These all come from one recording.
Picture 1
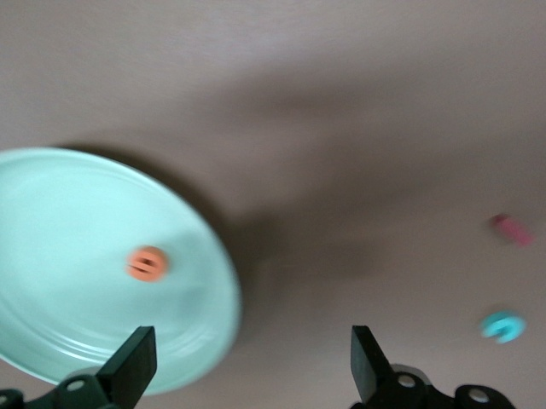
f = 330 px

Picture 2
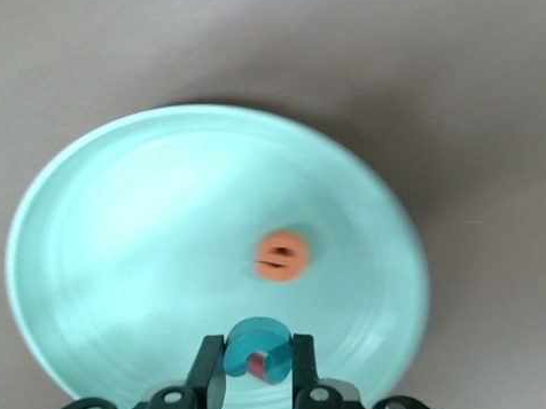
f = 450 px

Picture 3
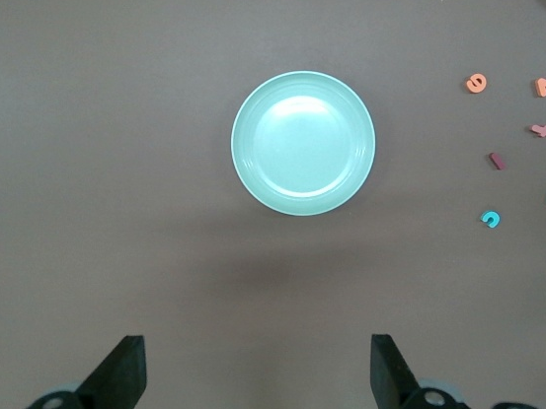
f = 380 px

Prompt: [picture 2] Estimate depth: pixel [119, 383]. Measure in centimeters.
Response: Approximately 24.2 centimeters.

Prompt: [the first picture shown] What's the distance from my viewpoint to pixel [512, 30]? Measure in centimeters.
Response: Approximately 17.8 centimeters.

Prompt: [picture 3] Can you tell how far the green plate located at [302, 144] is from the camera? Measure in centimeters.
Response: Approximately 53.9 centimeters.

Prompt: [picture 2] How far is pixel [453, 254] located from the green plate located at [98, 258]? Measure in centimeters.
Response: Approximately 17.8 centimeters.

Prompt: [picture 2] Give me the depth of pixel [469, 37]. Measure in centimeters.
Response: Approximately 18.4 centimeters.

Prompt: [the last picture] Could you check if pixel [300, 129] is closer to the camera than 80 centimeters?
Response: Yes.

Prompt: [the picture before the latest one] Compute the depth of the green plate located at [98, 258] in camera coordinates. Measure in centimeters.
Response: Approximately 22.2 centimeters.

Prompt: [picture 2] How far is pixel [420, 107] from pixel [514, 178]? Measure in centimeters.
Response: Approximately 5.9 centimeters.

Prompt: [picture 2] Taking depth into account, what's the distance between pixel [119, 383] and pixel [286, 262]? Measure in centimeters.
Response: Approximately 11.5 centimeters.

